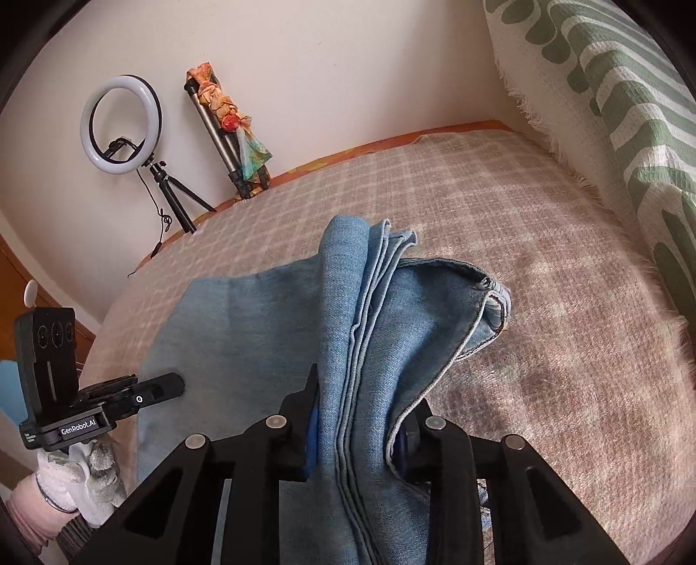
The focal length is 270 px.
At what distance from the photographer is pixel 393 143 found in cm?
42.8

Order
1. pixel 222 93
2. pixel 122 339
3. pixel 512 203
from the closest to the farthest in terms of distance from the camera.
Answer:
pixel 512 203 → pixel 222 93 → pixel 122 339

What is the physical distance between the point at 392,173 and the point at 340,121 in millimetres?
209

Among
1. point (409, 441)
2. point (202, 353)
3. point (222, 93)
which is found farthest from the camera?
point (222, 93)

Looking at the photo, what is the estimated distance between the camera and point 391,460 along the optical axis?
7.6 centimetres

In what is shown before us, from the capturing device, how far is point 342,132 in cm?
45.2

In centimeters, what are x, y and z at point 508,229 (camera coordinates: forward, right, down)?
(20.4, 14.1, -6.4)

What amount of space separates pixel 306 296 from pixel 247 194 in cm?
41.1

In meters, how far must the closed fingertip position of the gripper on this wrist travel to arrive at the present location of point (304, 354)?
0.039

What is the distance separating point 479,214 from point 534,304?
0.114 meters

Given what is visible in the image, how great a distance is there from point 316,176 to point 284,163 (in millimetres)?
143

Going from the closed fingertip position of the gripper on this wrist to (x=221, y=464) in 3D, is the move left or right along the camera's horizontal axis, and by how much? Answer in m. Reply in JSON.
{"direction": "left", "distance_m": 0.039}

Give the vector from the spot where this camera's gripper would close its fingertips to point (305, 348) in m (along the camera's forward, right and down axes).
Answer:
(0.027, -0.028, -0.008)

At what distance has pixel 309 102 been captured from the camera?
40.2cm

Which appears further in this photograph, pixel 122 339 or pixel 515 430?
pixel 122 339

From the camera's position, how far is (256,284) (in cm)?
20.4

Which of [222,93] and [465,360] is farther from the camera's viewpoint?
[222,93]

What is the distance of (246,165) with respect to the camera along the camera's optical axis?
434mm

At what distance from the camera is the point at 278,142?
47.1 cm

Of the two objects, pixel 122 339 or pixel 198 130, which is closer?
pixel 122 339

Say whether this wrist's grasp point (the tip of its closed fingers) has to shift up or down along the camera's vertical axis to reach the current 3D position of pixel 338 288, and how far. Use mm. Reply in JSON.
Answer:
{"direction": "up", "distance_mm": 41}

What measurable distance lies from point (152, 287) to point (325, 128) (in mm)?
483

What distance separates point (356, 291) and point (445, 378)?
8.4 cm

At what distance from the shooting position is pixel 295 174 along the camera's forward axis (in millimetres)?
491

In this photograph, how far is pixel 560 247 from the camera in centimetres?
16.9

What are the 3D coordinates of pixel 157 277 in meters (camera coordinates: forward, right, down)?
(0.475, -0.426, -0.051)

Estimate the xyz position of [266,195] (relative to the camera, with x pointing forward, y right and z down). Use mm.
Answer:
(462, -160, -199)
